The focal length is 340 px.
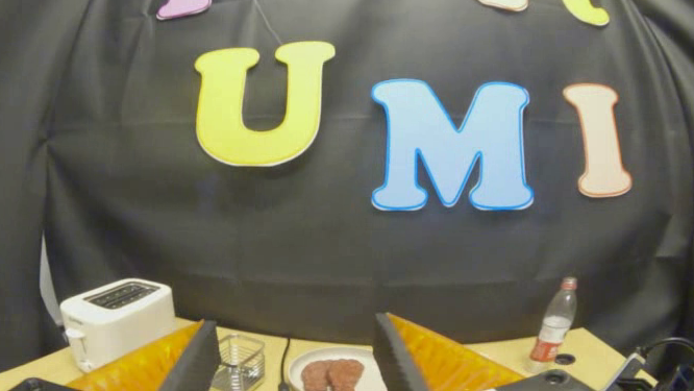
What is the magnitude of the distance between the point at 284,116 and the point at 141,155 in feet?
1.281

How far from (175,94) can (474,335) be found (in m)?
0.995

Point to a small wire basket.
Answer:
[239,365]

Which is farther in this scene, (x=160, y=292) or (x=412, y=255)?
(x=412, y=255)

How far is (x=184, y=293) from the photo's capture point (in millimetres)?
727

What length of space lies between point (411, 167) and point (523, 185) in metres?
0.277

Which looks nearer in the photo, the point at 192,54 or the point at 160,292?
the point at 160,292

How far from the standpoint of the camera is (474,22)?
72.7 cm

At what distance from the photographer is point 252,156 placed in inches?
28.62

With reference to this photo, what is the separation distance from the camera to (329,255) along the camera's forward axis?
719mm

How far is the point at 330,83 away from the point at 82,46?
846 millimetres

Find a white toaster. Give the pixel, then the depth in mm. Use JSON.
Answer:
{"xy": [116, 318], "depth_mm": 412}

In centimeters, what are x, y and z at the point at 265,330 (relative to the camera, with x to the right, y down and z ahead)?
(-18.1, 36.7, 71.9)

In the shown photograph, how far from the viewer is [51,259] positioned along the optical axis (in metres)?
0.698

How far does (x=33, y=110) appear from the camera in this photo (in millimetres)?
604

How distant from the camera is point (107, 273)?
2.393 feet

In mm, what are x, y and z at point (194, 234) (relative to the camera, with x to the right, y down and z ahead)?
(-359, 109, 728)

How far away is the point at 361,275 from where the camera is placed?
2.338 feet

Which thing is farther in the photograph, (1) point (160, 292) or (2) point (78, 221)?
(2) point (78, 221)
